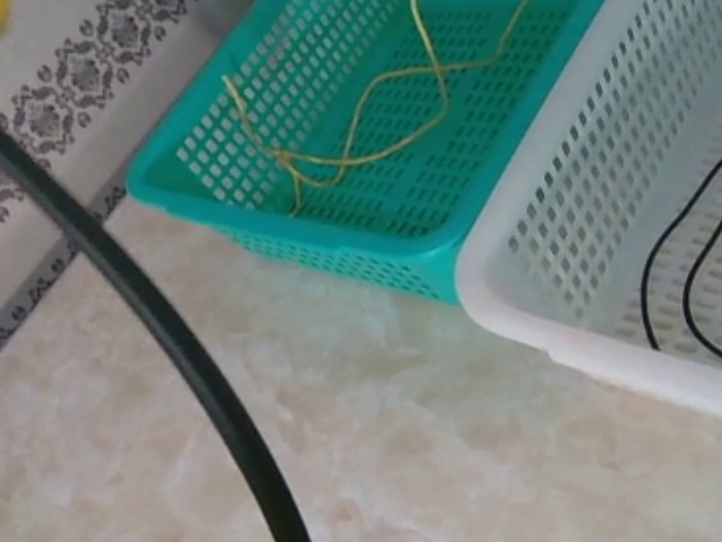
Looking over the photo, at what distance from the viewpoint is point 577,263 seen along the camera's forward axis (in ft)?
1.377

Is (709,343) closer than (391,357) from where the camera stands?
Yes

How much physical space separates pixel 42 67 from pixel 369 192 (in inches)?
13.33

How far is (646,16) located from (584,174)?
10.1cm

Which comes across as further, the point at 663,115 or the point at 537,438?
the point at 663,115

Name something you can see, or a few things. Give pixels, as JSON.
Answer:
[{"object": "black cable", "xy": [172, 326]}]

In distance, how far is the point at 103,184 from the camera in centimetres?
76.8

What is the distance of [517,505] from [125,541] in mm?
246

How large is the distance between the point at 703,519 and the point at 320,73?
425 millimetres

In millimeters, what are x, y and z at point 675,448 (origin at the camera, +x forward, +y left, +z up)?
(383, -153, -87)

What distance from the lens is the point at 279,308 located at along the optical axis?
1.774 feet

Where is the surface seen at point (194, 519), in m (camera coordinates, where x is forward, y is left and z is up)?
(0.460, 0.102, -0.153)

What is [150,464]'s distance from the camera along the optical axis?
500 mm

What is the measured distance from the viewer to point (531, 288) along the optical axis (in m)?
0.392

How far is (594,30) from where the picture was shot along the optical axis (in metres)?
0.427

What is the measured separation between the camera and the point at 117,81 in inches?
29.63

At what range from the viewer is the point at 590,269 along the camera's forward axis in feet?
1.406

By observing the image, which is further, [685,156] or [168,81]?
[168,81]
